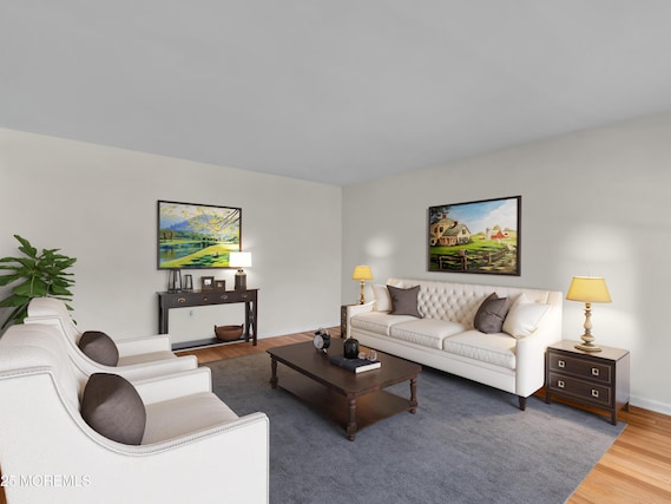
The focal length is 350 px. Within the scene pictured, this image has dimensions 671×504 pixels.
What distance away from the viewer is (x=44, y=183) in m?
3.95

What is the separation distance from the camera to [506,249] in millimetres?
4054

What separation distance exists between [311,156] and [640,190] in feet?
11.3

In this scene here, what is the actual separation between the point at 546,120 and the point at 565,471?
2.83 meters

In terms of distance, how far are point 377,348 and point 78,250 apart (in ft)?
12.0

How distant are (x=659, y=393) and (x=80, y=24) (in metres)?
4.98

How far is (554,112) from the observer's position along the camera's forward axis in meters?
3.00

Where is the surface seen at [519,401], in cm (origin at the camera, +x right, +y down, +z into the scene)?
(163, 132, 305)

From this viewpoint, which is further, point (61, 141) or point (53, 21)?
point (61, 141)

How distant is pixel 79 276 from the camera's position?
4133 millimetres

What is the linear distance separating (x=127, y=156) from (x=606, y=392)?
5.48 meters

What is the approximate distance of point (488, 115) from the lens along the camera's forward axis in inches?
122

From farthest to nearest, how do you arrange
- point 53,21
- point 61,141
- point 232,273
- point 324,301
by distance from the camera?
point 324,301
point 232,273
point 61,141
point 53,21

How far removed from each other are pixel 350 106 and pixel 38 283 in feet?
10.9

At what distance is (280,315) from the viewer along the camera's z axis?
18.7ft

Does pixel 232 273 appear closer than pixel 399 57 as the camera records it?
No

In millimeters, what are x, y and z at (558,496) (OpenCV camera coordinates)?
(1243, 1359, 1917)

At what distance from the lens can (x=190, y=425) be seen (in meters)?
1.76

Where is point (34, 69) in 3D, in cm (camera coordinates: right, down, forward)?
(-206, -126, 253)

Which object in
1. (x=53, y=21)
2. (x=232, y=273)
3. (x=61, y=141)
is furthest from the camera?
(x=232, y=273)

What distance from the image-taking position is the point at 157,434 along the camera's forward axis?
1.68m

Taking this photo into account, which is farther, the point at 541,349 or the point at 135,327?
the point at 135,327

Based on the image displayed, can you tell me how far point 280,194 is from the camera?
5723 mm
